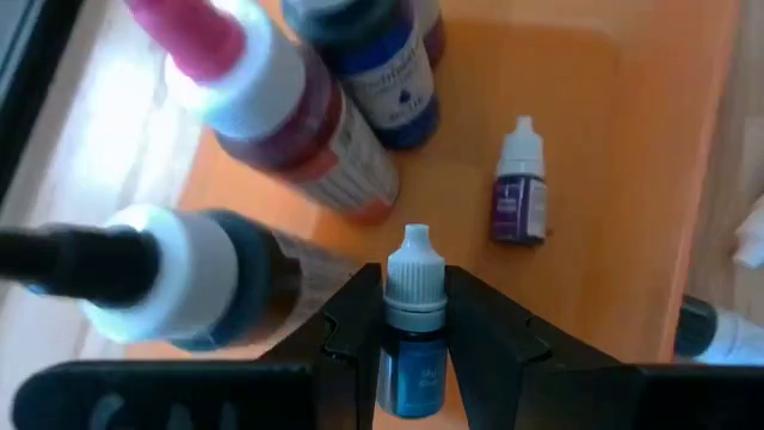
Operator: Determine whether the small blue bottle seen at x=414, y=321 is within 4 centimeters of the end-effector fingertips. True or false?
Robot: True.
